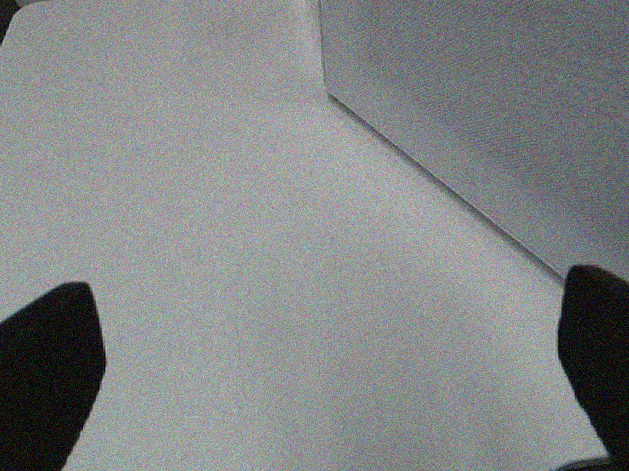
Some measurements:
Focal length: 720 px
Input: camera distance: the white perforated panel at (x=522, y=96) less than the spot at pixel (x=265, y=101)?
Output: yes
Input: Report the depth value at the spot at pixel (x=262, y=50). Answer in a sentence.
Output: Measured from the camera, the spot at pixel (x=262, y=50) is 623 millimetres away.
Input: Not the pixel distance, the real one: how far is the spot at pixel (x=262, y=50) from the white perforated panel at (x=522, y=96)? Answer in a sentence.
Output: The distance from the spot at pixel (x=262, y=50) to the white perforated panel at (x=522, y=96) is 333 millimetres.
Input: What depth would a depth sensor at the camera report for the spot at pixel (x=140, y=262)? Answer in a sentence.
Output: In camera coordinates, the spot at pixel (x=140, y=262) has a depth of 458 millimetres.
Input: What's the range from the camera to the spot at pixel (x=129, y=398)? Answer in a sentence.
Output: In camera coordinates, the spot at pixel (x=129, y=398) has a depth of 389 millimetres.
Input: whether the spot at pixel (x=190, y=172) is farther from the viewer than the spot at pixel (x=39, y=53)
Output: no
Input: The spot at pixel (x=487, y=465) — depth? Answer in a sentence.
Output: Looking through the camera, the spot at pixel (x=487, y=465) is about 346 millimetres away.
